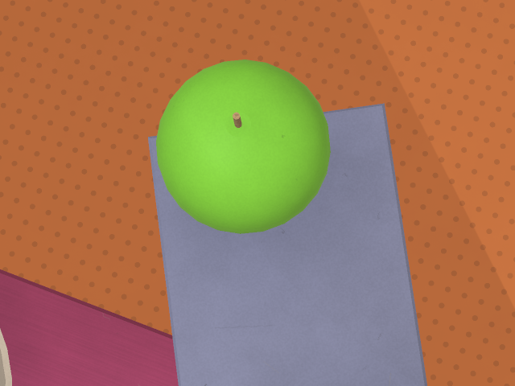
distance camera the spot at pixel column 187, row 160
Answer: about 758mm
The spot at pixel column 4, row 381 is how far from the camera?
Answer: about 1005mm
camera to the spot at pixel column 493, row 133 distance pls
Answer: about 1984mm
The spot at pixel column 440, row 332 — depth?
Answer: about 1942mm
